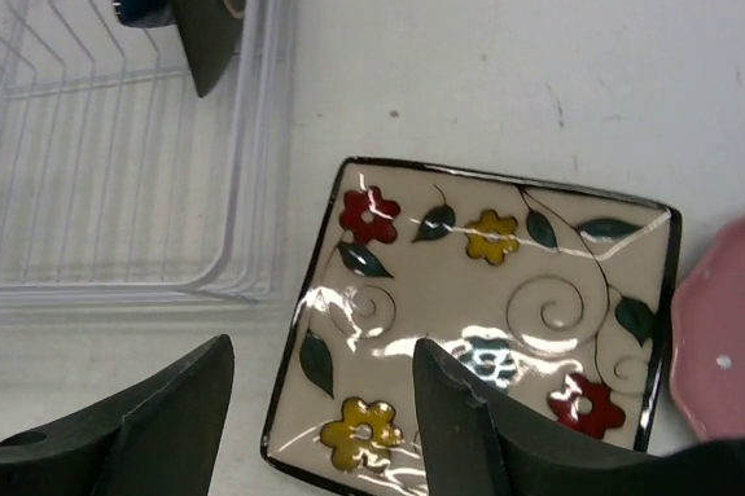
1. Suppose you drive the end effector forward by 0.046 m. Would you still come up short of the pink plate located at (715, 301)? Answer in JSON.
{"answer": true}
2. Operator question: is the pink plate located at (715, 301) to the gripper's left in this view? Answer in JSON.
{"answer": false}
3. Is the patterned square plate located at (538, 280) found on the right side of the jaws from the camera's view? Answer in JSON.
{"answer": true}
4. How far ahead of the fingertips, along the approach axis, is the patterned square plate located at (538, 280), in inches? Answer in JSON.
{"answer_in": 4.7}
